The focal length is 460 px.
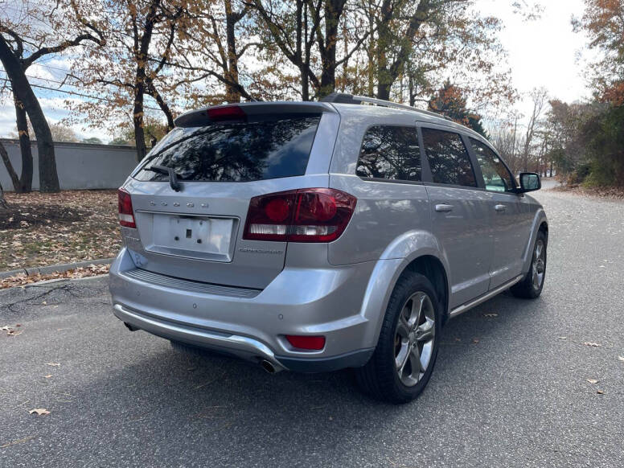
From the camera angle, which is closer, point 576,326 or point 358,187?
point 358,187

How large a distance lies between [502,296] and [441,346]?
2.03 metres

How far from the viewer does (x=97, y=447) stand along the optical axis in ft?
7.82

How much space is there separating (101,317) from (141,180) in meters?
2.18

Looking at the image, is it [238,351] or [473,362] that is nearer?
[238,351]

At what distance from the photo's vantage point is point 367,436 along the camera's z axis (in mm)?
2500

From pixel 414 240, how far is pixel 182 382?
5.99 ft

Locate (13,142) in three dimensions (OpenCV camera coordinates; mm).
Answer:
(-15863, -4847, 24405)

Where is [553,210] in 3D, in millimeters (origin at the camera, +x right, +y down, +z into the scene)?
(9659, -948, 18198)

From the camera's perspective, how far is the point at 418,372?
9.58 feet

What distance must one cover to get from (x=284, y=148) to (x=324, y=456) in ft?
5.31

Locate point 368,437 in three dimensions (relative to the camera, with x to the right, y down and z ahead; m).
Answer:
(0.31, 1.11, 2.49)

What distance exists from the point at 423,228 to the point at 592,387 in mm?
1578

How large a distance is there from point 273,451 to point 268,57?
1428cm

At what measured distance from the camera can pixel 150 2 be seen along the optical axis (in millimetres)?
12175

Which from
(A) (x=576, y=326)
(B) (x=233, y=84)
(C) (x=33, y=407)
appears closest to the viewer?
(C) (x=33, y=407)

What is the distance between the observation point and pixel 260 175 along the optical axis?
243cm

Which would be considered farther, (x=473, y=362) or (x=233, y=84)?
(x=233, y=84)

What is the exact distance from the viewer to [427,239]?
9.58 ft

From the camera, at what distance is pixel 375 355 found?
260 cm

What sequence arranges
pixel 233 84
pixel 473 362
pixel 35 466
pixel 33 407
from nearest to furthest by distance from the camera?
pixel 35 466, pixel 33 407, pixel 473 362, pixel 233 84

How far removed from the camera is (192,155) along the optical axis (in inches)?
111

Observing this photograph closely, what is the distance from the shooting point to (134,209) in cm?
292
